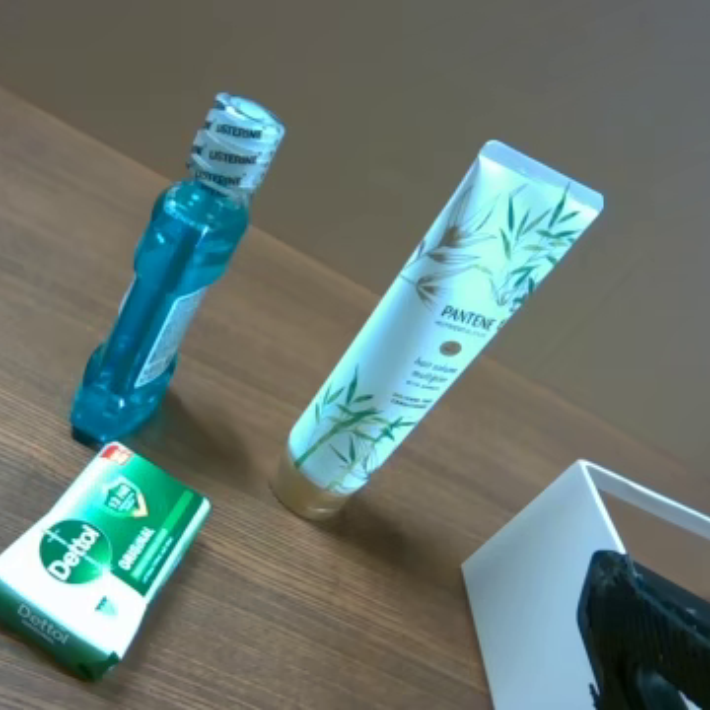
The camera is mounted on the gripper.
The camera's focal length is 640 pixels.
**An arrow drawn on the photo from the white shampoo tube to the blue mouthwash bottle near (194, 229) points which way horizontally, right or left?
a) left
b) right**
a)

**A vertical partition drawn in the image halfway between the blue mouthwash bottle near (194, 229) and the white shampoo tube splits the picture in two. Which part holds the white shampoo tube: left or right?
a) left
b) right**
b)

